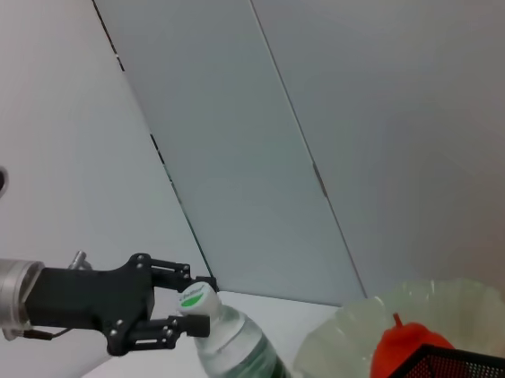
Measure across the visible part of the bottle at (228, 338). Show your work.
Physical size ≈ 5.5 cm
Edges: (199, 357), (254, 323)
Size in the image = √((254 − 199)² + (357 − 323)²) = 65 px
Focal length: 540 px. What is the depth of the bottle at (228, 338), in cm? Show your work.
Distance = focal length × physical size / size in the image = 540 × 5.5 / 65 = 45.7 cm
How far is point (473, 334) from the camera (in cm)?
54.5
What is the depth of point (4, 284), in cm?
43.3
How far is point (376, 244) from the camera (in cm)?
66.1
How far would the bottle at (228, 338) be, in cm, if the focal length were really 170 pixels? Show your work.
Distance = focal length × physical size / size in the image = 170 × 5.5 / 65 = 14.4 cm
